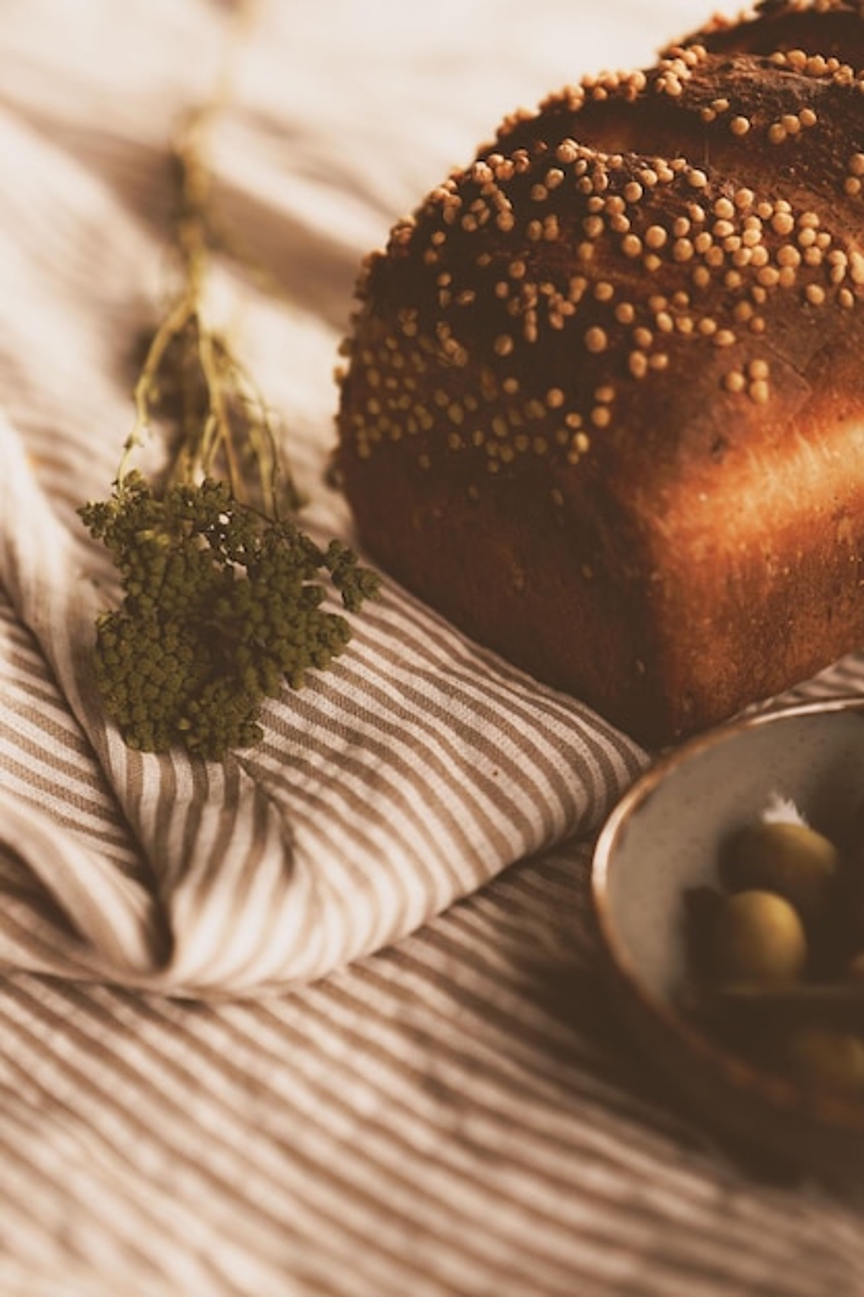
> For my depth test, please say which of the spot at pixel (392, 394) and the green olive near (784, 865) is the farther object. Answer in a sentence.
It's the spot at pixel (392, 394).
> Please tell me the depth of the dried flower sprig as seen from the camera. Answer in a sentence.
I'd say 47.6 centimetres.
> How far does the camera sit from the spot at pixel (624, 270)? Tell me briefly.
Close to 45.8 centimetres.
> What's the z-distance of the spot at pixel (469, 947) from the camera? Answer in a sentence.
I'd say 44.9 centimetres.
> Tell me the distance between the camera and the spot at pixel (436, 699). Tell me briefly.
48.2 centimetres from the camera.
> The dried flower sprig near (210, 533) to the green olive near (784, 865), how far? Tell me briefly.
About 14.4 centimetres, straight-line.
